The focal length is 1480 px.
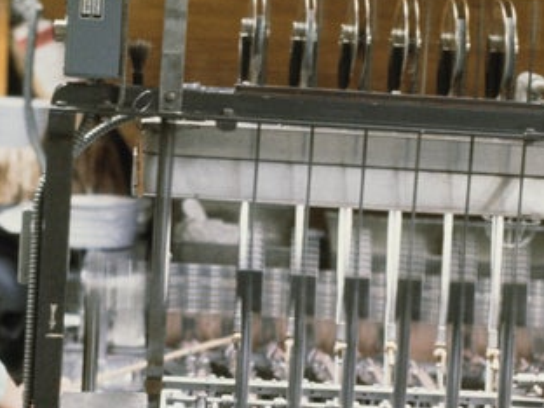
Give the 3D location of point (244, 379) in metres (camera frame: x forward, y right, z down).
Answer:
(2.66, -0.05, 0.32)

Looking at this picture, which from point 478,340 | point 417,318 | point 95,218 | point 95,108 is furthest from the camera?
point 95,218

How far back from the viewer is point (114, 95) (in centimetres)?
254

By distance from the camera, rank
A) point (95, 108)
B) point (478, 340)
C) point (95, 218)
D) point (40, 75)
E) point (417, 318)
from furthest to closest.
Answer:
point (40, 75)
point (95, 218)
point (478, 340)
point (417, 318)
point (95, 108)

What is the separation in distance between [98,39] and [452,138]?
740 millimetres

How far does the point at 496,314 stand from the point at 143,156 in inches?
32.0

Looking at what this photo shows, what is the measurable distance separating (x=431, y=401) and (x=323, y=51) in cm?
99

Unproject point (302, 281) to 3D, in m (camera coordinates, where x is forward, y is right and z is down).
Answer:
(2.69, 0.06, 0.14)

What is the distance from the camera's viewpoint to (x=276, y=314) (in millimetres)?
3101

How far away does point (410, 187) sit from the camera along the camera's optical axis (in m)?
2.84

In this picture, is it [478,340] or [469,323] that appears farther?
[478,340]

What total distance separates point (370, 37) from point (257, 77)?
25 centimetres

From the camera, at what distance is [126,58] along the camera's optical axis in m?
2.56

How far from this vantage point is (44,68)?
22.2 ft

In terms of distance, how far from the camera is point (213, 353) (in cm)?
340

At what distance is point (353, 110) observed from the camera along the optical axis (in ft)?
8.41

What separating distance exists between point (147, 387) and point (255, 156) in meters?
0.47

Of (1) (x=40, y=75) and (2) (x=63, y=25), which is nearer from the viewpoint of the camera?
(2) (x=63, y=25)

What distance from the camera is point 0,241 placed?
6.06 meters

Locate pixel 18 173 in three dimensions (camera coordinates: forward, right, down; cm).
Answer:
(619, -106, -13)

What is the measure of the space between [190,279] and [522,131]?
0.92 meters

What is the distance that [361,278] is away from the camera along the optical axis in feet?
9.07
